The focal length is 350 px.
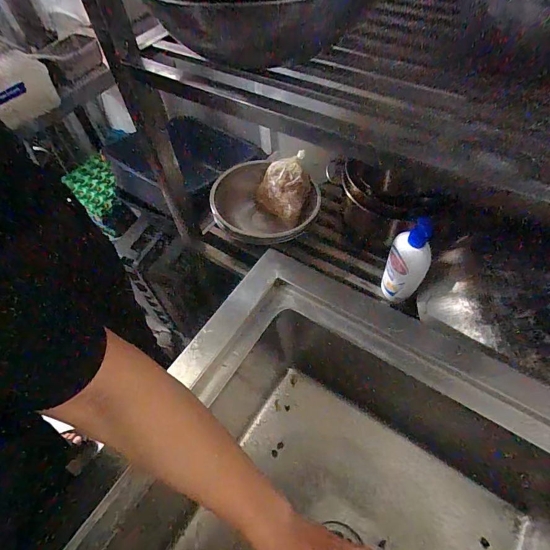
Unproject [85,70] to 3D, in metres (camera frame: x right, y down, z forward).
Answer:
(-0.393, -0.425, 0.722)

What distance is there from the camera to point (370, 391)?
707 millimetres

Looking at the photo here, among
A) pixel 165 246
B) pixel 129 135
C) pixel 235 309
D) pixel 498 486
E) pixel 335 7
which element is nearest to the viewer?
pixel 335 7

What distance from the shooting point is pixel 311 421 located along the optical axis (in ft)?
2.361

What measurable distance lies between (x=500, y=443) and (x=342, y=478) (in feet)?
0.956

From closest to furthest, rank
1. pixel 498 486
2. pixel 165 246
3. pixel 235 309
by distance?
pixel 235 309 < pixel 498 486 < pixel 165 246

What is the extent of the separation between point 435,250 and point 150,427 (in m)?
0.619

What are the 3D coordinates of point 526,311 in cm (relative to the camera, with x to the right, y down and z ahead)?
(38.7, 5.6, 53.5)

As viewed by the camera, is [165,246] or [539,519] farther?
[165,246]

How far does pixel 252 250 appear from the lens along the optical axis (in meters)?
0.847

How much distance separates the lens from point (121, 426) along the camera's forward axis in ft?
0.989

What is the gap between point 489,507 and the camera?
0.598 meters

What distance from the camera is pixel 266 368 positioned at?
2.380 feet

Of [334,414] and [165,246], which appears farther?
[165,246]

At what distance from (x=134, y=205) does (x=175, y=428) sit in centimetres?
76.6

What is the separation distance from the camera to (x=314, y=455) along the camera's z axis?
69.7 centimetres

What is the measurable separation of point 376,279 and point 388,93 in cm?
37.8

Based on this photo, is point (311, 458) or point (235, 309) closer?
point (235, 309)

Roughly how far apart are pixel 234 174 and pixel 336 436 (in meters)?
0.650

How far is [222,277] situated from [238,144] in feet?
1.145

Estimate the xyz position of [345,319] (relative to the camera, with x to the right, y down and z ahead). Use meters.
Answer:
(0.108, 0.067, 0.528)

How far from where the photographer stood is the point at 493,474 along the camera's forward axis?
61.4 cm

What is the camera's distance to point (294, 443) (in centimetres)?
71.0
